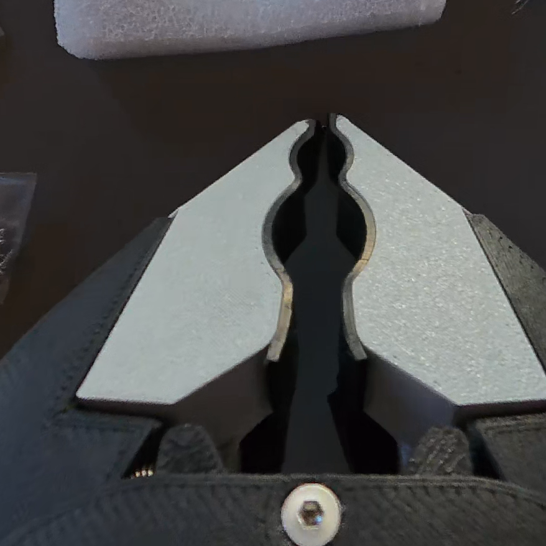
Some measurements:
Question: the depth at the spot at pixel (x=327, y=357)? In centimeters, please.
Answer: Roughly 16 cm

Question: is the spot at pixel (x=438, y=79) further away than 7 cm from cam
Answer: Yes

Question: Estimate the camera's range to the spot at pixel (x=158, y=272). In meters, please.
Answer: Roughly 0.09 m

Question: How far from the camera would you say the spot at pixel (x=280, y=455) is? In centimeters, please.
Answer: Roughly 16 cm

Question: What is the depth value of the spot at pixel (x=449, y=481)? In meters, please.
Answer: Roughly 0.06 m

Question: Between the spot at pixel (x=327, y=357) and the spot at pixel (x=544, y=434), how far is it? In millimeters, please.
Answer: Roughly 94 mm

